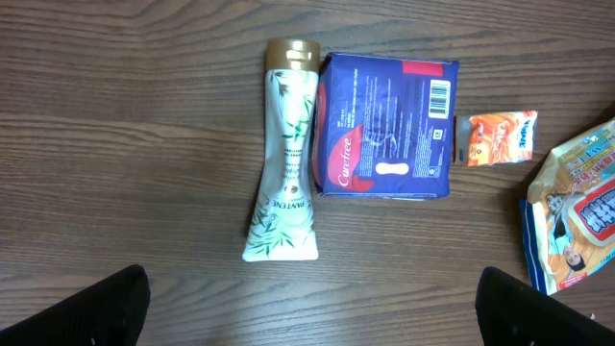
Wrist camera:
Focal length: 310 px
Prompt: After a horizontal flip of the picture, would the blue pack sit further to the right or left than the snack packet at (494, 140)?
Response: Right.

Prompt: In the camera image, is it false that the blue pack isn't on the snack packet at (494, 140)'s right?
Response: No.

